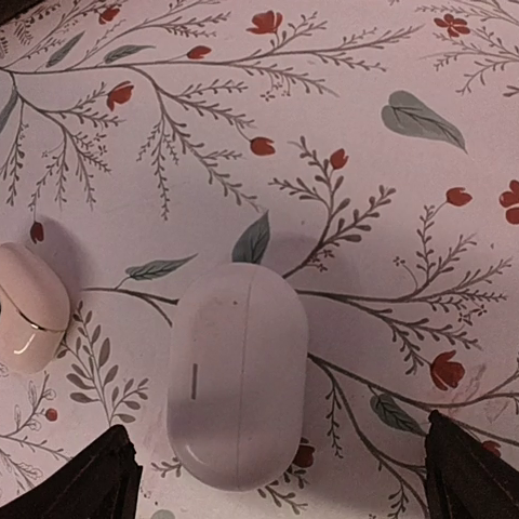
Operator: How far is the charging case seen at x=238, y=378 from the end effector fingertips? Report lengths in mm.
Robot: That's about 24 mm.
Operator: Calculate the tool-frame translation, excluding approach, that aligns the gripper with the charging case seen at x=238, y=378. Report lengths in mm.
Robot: You'd move 11 mm to the left and 21 mm up.
